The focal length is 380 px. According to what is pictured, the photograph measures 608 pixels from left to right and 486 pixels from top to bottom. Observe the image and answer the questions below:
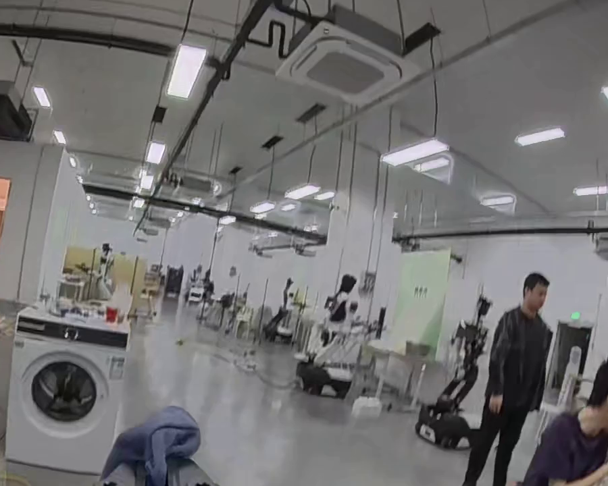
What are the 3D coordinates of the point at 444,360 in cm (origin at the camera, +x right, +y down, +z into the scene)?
(192.8, 142.3, 481.8)

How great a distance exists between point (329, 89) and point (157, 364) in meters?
3.825

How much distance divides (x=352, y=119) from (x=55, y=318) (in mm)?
5849

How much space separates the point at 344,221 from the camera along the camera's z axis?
733.9 cm

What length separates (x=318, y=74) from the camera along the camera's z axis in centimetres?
363.8

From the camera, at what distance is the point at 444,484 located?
101.21 inches

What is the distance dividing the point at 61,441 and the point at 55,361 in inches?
17.56

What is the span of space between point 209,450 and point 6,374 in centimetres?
205.8

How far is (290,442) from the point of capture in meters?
2.891

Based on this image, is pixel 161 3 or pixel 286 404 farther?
pixel 161 3

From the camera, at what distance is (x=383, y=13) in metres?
4.911

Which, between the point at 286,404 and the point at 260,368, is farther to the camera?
the point at 260,368

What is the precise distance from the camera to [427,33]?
5.088 metres

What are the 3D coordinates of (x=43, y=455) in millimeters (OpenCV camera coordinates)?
(-1281, 1104, 1431)

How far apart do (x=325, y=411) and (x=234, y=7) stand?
556.5cm

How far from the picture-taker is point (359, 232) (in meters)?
7.380

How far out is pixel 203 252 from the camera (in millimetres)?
7883

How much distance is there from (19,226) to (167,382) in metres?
4.110

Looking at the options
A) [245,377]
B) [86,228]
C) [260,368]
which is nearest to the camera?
[245,377]

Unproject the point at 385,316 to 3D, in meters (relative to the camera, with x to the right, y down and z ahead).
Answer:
(1.580, 1.328, 7.227)

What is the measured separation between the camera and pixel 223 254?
783.3 centimetres

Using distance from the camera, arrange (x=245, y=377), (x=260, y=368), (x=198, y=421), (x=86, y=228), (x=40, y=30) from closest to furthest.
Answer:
1. (x=198, y=421)
2. (x=40, y=30)
3. (x=245, y=377)
4. (x=260, y=368)
5. (x=86, y=228)

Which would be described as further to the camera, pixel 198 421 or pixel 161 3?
pixel 161 3
